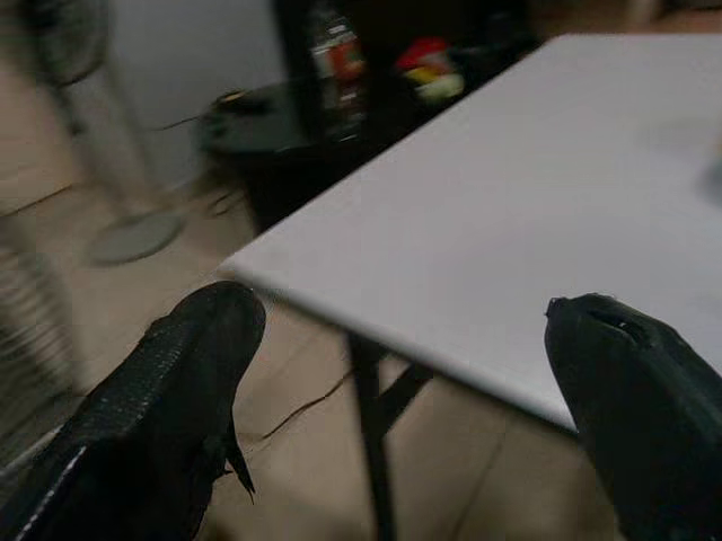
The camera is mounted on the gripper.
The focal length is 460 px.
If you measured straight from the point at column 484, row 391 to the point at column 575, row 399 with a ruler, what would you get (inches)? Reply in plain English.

The distance from the point at column 484, row 391 to the point at column 575, row 399 is 7.4 inches.

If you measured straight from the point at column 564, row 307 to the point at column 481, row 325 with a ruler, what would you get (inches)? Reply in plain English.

The distance from the point at column 564, row 307 to the point at column 481, row 325 is 8.3 inches.

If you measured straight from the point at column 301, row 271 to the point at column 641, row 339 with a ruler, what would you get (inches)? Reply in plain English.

The distance from the point at column 301, row 271 to the point at column 641, row 339 is 12.8 inches.

